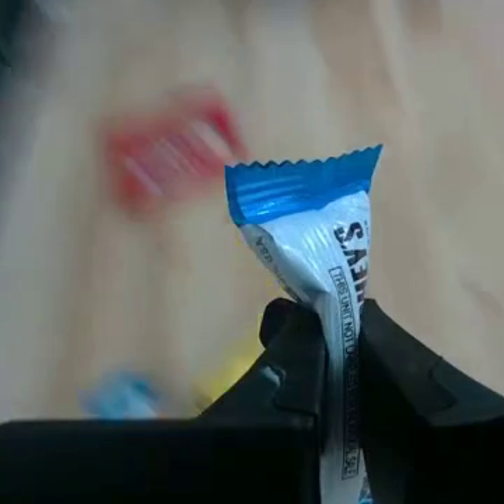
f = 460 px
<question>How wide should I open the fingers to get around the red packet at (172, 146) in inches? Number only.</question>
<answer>3</answer>
